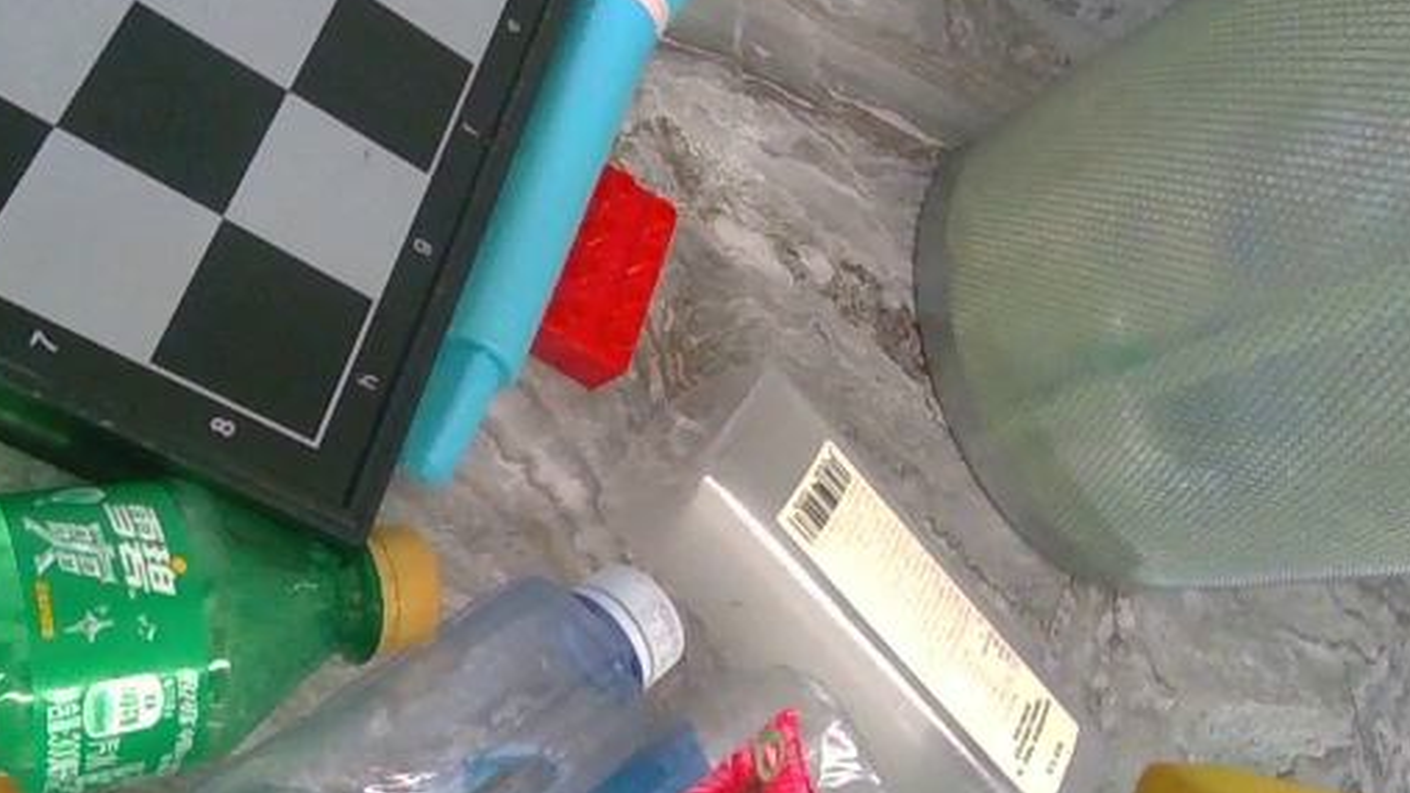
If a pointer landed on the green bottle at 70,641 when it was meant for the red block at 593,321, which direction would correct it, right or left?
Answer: Right.
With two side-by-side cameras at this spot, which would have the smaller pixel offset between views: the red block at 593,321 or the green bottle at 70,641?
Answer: The red block.
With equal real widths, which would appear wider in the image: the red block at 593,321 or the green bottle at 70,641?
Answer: The green bottle.
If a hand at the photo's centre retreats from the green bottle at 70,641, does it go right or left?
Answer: Right.
